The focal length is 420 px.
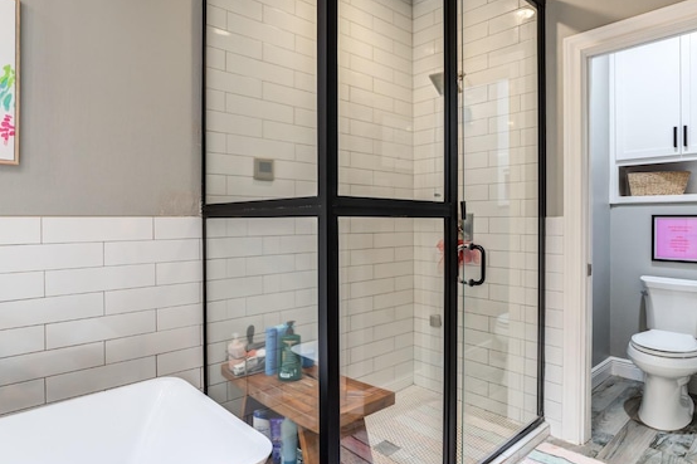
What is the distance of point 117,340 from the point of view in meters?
1.55

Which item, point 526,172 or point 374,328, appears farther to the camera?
point 526,172

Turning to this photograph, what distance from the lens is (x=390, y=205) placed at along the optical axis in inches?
57.5

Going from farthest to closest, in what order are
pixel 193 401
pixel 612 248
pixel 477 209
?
pixel 612 248, pixel 477 209, pixel 193 401

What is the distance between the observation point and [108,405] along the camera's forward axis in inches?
49.6

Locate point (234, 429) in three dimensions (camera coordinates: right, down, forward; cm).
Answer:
(-29, 51, 110)

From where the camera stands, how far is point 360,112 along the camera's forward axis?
1.42m

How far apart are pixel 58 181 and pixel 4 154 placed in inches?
6.4

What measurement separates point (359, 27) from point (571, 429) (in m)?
2.22

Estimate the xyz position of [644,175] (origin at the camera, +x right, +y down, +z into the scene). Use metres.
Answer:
(2.21, -0.42, 3.13)

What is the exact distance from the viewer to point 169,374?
168cm

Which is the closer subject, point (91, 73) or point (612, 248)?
point (91, 73)

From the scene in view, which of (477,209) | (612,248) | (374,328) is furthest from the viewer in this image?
(612,248)

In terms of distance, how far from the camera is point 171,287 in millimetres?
1678

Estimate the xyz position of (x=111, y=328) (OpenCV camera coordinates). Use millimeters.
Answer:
(-849, 346, 1537)

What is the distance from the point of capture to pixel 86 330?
4.87ft

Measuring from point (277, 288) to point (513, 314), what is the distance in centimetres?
135

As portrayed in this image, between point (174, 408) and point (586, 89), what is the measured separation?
2329mm

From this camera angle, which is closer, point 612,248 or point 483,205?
point 483,205

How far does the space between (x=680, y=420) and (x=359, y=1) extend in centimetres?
281

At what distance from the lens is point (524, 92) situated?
2.21m

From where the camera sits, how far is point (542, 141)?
2285 millimetres

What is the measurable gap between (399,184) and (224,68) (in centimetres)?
84
